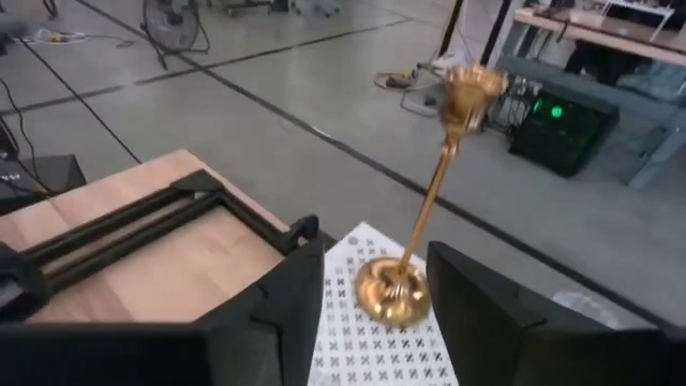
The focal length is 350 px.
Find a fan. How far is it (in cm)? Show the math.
Location: (173, 26)
Edges: (148, 37), (199, 20)
Apparent span = √((199 − 148)² + (37 − 20)²) = 54 px
True span ≈ 45.8 cm
Distance = focal length × true span ÷ apparent span = 350 × 45.8 ÷ 54 = 296.9 cm
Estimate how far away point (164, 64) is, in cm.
271.5
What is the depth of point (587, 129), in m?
2.123
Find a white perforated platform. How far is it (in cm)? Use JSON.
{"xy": [368, 353], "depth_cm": 24.5}
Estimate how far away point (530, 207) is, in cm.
202.5
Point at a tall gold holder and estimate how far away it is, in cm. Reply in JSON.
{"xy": [391, 288], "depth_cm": 27.0}
